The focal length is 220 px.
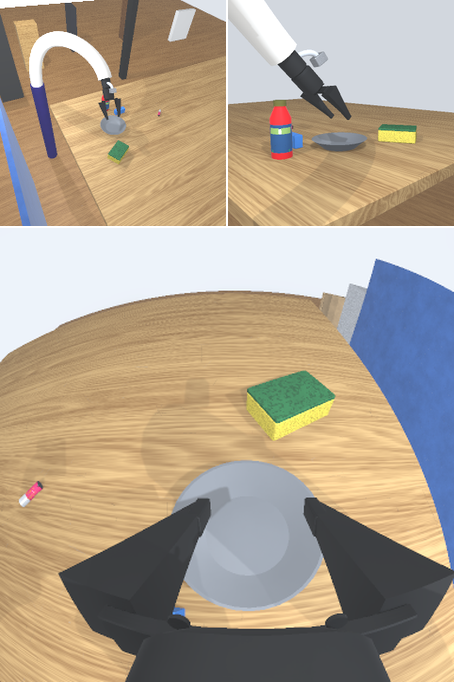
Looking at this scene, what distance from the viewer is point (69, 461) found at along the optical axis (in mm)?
269

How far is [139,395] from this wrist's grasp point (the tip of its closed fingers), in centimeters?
29.2

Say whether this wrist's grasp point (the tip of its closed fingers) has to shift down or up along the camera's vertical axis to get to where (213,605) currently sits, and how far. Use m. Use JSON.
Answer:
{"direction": "down", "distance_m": 0.105}

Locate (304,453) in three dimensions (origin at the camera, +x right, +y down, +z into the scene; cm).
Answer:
(9.6, -0.2, 25.7)

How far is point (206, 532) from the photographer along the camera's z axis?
0.677 feet

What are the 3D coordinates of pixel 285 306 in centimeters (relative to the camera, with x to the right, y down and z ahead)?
(17.7, -49.4, 57.9)

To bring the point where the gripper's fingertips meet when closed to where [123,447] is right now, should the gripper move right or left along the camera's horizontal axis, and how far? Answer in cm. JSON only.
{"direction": "left", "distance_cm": 16.3}

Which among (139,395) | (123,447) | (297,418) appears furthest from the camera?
(139,395)

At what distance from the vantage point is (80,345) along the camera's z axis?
1.672ft

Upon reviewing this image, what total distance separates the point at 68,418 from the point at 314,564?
1.433 ft

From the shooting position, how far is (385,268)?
1.343 ft

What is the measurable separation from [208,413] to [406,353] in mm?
641

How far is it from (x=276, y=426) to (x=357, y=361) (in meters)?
0.322

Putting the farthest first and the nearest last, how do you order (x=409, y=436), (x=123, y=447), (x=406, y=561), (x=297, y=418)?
(x=409, y=436) → (x=123, y=447) → (x=297, y=418) → (x=406, y=561)

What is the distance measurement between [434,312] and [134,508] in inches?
30.82

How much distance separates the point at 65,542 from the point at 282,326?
2.011ft

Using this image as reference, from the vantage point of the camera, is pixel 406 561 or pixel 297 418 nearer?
pixel 406 561

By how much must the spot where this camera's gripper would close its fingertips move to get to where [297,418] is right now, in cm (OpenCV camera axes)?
(6.6, -8.0, 11.4)

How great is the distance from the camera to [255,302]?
0.604 meters

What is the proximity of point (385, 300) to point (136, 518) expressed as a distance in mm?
935

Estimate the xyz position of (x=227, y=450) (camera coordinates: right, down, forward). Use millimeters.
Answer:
(1, -5, 264)

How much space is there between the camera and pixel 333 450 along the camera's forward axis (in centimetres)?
25.6

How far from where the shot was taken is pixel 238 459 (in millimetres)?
257

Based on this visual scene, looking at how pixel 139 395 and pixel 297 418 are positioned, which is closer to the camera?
pixel 297 418

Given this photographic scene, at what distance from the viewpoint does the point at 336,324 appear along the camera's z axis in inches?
53.07

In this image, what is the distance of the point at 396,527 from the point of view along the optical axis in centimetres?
19.0
